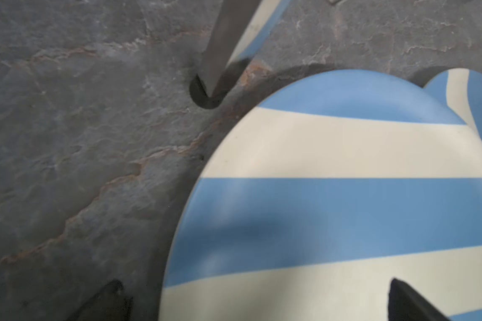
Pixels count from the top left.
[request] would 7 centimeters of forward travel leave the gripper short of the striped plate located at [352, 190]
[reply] nope
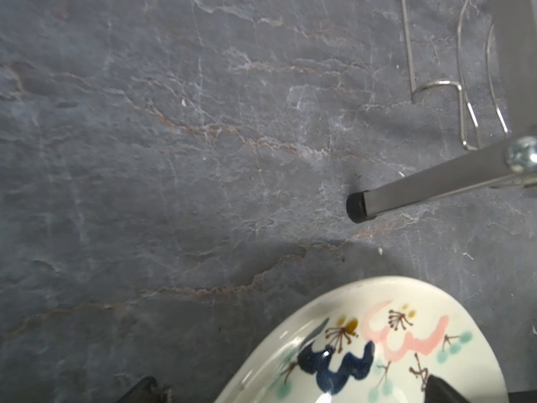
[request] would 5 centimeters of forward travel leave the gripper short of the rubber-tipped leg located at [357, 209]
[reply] yep
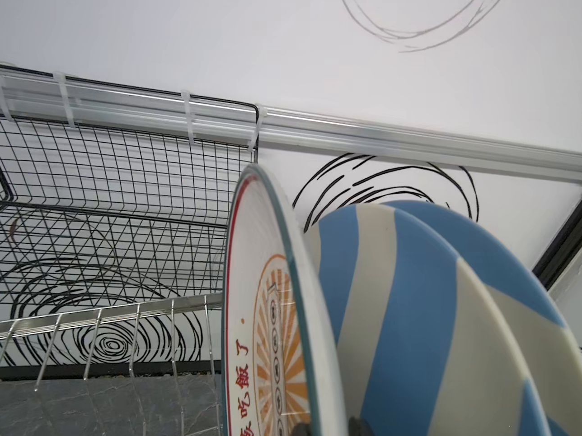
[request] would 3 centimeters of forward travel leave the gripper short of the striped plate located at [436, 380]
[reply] nope
